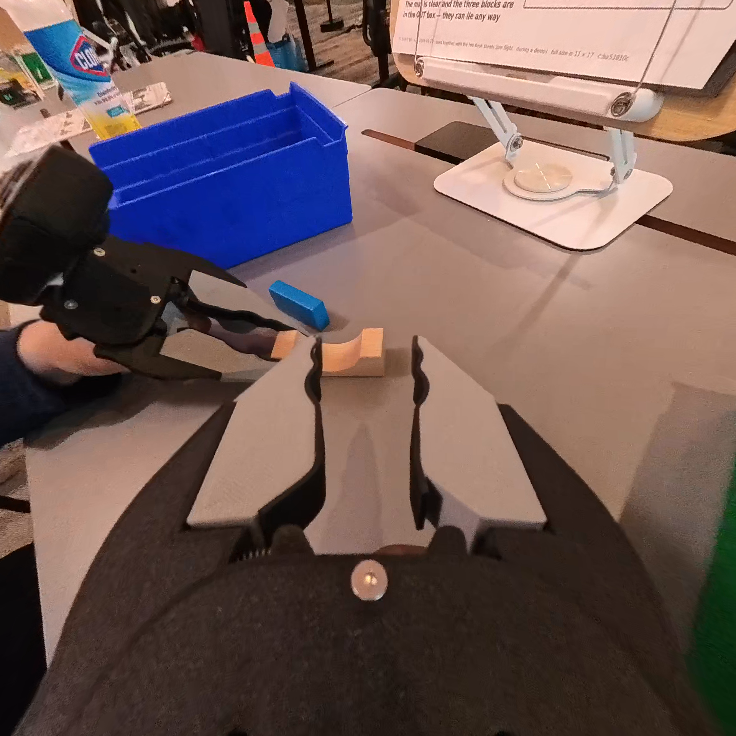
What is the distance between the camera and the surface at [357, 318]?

300 millimeters

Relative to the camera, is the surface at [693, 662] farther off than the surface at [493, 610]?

Yes

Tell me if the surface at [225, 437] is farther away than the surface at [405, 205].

No

